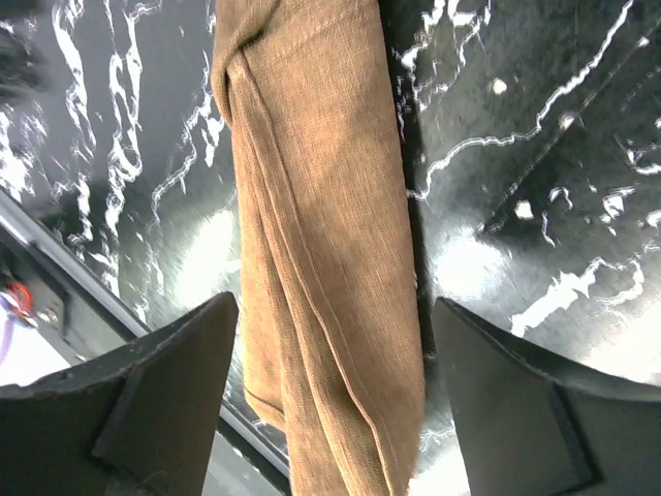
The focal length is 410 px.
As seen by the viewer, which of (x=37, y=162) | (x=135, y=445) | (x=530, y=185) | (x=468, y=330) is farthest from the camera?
(x=37, y=162)

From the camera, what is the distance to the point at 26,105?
0.308m

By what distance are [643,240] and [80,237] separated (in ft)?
1.255

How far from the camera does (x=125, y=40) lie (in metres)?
0.233

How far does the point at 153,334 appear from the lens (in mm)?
103

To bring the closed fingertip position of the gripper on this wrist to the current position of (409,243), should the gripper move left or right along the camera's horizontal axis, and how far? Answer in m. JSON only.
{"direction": "right", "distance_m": 0.035}

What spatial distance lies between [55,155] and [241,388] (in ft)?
0.760

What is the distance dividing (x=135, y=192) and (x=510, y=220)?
24.2 centimetres

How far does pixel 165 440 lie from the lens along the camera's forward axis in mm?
90

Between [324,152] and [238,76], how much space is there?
4.8 centimetres

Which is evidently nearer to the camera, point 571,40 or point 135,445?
point 135,445

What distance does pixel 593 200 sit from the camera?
149 mm

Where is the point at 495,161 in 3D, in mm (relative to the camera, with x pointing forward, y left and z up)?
(160, -64, 36)

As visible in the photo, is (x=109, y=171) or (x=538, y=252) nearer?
(x=538, y=252)

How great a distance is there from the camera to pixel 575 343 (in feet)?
0.562

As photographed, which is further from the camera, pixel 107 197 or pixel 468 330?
pixel 107 197

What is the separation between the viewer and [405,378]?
0.188 metres

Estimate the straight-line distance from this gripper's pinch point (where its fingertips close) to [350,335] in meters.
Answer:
0.035

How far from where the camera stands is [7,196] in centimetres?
37.8

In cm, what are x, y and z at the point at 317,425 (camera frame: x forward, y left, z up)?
(18.6, 0.8, -8.0)

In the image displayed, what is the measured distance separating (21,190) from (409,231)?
0.369 meters

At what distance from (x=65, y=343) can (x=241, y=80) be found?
1.321 feet

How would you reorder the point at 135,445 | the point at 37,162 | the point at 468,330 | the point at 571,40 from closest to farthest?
the point at 135,445 → the point at 468,330 → the point at 571,40 → the point at 37,162

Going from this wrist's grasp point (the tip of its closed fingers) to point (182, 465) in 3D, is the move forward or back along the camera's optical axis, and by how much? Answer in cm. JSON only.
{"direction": "back", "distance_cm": 5.0}

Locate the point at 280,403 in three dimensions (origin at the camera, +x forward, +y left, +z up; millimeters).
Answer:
(243, 33, -91)

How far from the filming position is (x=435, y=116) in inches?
6.50

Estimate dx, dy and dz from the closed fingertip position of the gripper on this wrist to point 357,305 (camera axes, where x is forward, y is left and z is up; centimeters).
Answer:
(3.2, -1.2, -0.4)
